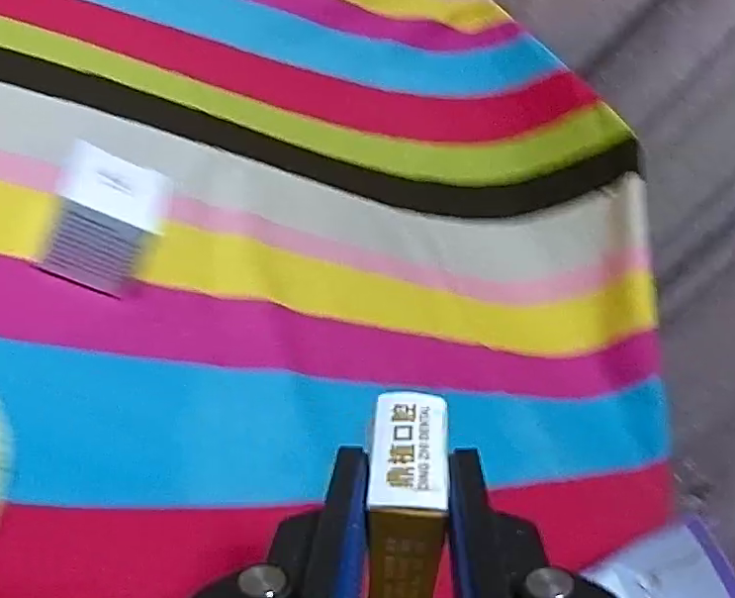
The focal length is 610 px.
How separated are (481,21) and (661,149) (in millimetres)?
300

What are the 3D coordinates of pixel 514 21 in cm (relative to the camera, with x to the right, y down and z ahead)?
(16.1, -31.4, 62.1)

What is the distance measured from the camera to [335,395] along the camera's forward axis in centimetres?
29.5

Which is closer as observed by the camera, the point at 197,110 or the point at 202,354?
the point at 202,354

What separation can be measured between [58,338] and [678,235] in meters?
1.079

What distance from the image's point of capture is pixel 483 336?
0.426m

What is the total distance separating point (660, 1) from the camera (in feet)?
2.042

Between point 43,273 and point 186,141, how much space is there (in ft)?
0.524

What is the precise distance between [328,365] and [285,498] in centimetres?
8.7

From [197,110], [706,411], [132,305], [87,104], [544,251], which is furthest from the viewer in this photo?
[706,411]

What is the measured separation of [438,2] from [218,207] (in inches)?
17.07

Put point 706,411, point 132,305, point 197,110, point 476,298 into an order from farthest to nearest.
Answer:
1. point 706,411
2. point 476,298
3. point 197,110
4. point 132,305

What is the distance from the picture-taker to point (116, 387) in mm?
221

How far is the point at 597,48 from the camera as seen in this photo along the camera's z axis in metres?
0.644

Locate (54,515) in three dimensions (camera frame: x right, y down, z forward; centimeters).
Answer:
(-10.3, 6.9, 17.1)

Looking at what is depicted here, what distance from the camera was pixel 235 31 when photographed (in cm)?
48.4

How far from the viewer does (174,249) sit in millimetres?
291

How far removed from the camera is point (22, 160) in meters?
0.261

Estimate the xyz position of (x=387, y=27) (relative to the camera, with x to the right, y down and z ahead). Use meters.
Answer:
(0.017, -0.284, 0.593)

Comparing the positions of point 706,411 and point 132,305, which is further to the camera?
point 706,411

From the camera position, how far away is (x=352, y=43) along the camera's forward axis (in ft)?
1.848

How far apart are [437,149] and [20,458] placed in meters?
0.456

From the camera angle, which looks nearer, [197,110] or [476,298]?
[197,110]
